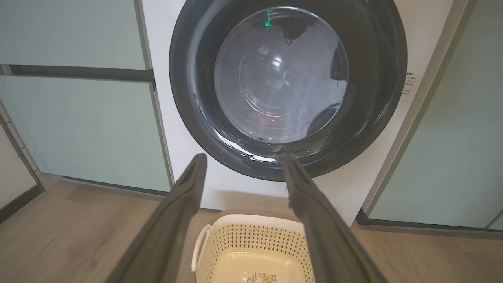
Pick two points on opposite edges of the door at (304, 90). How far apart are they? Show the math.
Physical span ≈ 46.9 cm
Opposite edges: (172, 90), (401, 90)
Span in the image = 401 - 172 = 229 px
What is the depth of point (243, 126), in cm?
51.4
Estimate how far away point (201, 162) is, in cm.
9.4
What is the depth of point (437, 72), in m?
0.378
